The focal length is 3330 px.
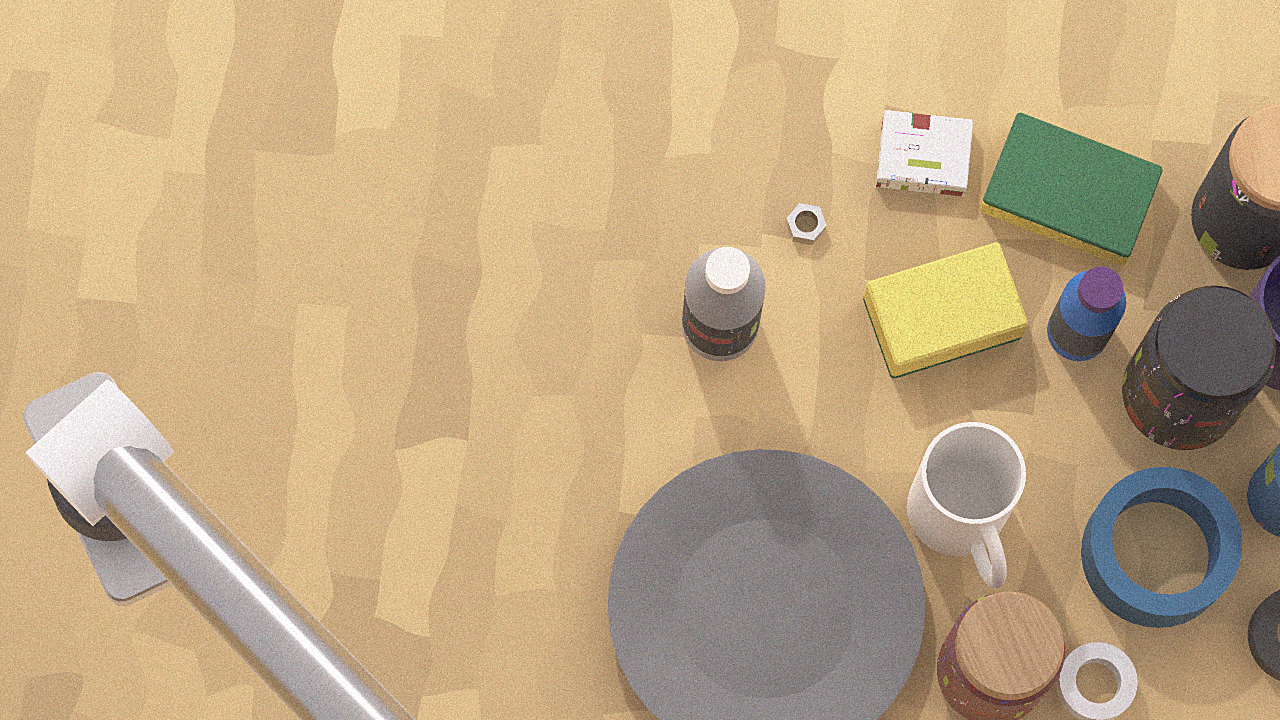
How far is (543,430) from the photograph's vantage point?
2.393m

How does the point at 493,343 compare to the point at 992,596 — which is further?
the point at 493,343

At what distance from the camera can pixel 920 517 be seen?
7.642 ft

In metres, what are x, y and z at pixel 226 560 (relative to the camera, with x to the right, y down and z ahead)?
(-0.222, 0.108, 1.789)

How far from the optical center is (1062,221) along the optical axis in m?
2.408

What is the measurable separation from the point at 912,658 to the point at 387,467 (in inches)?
15.66

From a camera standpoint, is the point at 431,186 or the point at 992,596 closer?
the point at 992,596

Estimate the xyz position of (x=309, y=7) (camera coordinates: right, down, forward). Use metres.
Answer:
(-0.245, -0.262, 2.472)

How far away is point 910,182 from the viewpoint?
242.2 centimetres

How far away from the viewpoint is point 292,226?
242.9 centimetres

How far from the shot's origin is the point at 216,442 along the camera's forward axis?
2387 mm

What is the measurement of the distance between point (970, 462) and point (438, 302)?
40.1cm

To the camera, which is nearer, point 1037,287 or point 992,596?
point 992,596

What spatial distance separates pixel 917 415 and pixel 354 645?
0.435 meters

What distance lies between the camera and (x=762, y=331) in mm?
2413

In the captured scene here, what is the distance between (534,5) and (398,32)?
0.338ft

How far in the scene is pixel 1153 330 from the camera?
7.498ft

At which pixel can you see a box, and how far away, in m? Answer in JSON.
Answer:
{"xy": [924, 153], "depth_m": 2.426}
